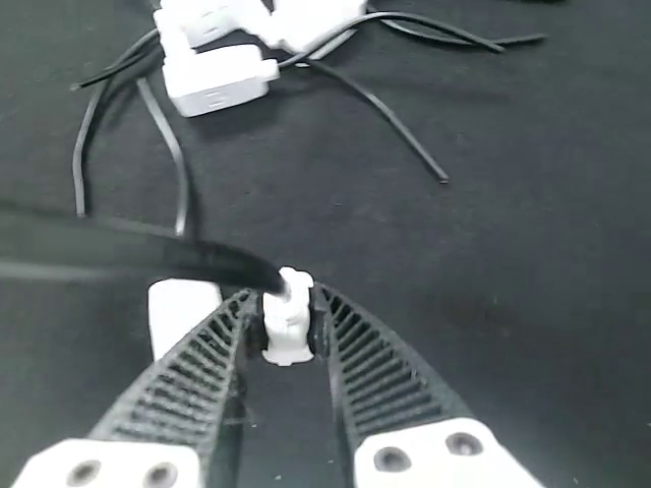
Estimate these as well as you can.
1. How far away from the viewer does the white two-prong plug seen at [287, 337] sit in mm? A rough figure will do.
Roughly 125 mm from the viewpoint.
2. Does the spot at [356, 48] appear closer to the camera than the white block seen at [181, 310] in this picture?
No.
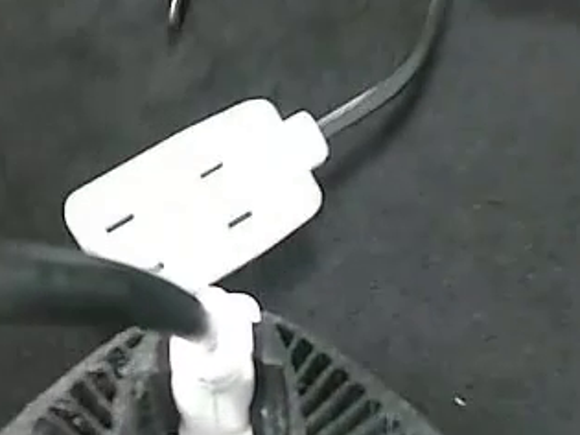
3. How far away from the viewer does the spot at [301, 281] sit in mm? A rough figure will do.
Roughly 193 mm from the viewpoint.
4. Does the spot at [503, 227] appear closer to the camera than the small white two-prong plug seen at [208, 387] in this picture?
No.
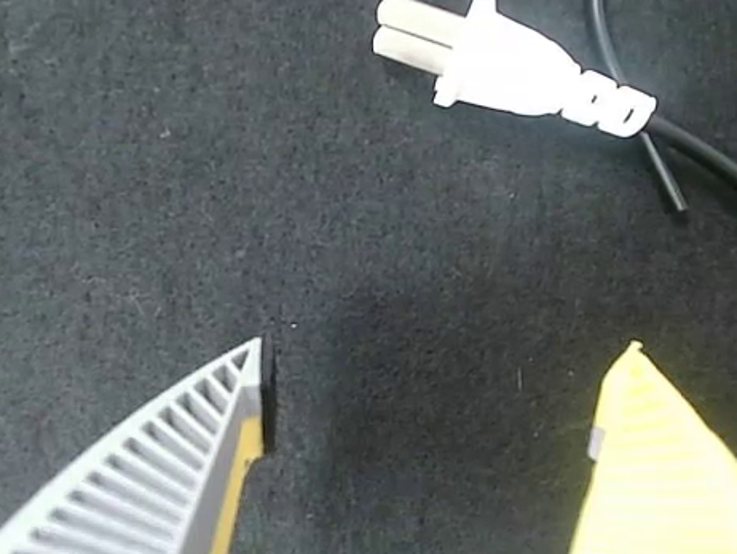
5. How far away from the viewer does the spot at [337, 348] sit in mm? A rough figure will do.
Roughly 150 mm from the viewpoint.
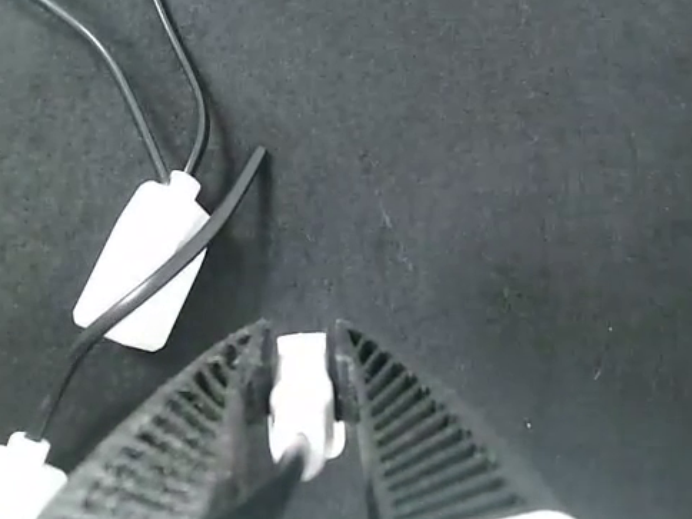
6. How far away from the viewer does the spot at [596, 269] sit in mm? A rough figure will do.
Roughly 216 mm from the viewpoint.
